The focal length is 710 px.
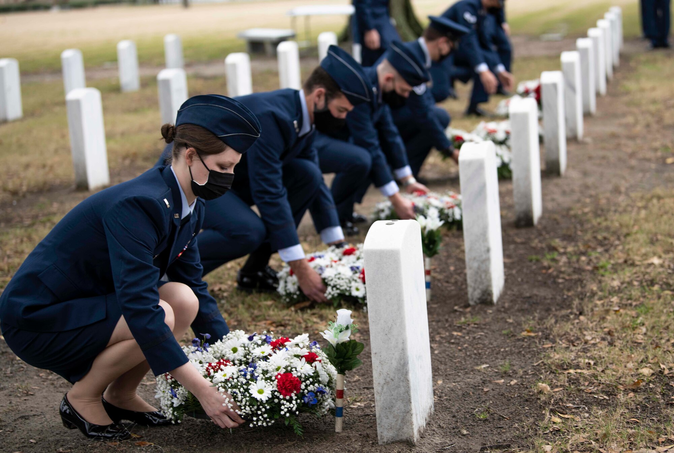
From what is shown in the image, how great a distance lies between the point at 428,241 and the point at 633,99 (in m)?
7.82

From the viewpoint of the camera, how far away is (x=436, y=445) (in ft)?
9.60

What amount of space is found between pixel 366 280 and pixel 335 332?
0.29m

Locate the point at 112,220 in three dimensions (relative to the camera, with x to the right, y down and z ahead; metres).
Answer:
(-0.85, -0.02, 2.70)

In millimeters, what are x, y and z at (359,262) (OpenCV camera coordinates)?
(145, 238, 4656)

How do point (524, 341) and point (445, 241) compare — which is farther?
point (445, 241)

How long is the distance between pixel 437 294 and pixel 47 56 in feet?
64.1

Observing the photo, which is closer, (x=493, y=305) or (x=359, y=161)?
(x=493, y=305)

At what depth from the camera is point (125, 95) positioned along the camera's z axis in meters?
13.8

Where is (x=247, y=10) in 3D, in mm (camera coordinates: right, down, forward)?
(-5354, -12944, 42656)

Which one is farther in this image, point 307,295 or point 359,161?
point 359,161

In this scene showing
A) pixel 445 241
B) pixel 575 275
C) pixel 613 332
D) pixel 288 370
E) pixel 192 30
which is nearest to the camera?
pixel 288 370

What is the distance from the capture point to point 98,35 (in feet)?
94.3

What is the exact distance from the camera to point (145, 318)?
8.73ft

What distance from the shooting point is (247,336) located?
3242mm

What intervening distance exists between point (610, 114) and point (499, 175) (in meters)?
3.86

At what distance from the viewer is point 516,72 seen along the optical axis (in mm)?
13984

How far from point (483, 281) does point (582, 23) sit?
778 inches

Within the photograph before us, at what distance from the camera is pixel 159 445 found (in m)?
3.05

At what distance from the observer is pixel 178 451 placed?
2988mm

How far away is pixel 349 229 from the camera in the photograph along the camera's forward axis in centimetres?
609

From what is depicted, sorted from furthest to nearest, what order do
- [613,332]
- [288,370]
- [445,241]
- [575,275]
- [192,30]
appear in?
[192,30]
[445,241]
[575,275]
[613,332]
[288,370]

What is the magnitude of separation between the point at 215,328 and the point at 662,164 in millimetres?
5867
